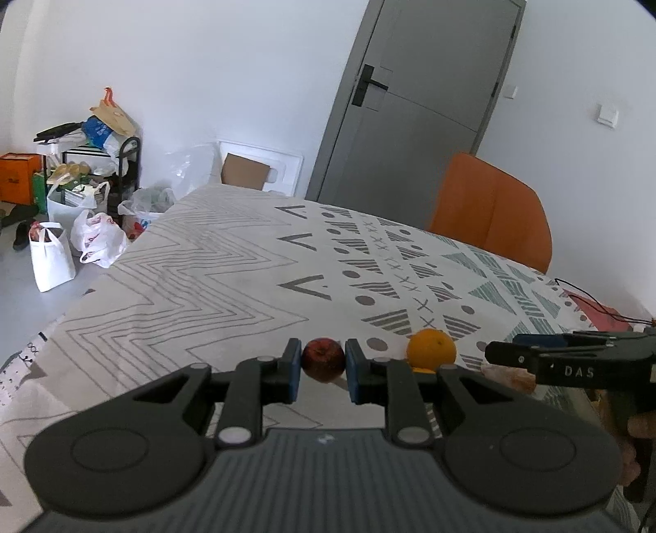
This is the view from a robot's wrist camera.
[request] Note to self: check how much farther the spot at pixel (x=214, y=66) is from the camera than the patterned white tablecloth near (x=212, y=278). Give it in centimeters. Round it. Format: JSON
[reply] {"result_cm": 98}
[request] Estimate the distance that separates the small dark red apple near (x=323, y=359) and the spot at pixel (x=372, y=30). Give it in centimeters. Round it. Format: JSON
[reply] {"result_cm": 168}
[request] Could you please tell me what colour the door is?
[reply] The door is grey.
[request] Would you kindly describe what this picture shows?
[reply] A black robotic gripper is positioned at a table covered with a patterned cloth, with a dark red round fruit and an orange one in front of it, another black device held by a hand on the right, and a chair, a door and a pile of bags in the background.
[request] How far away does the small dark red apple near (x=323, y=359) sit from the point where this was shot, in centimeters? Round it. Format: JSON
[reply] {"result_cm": 13}
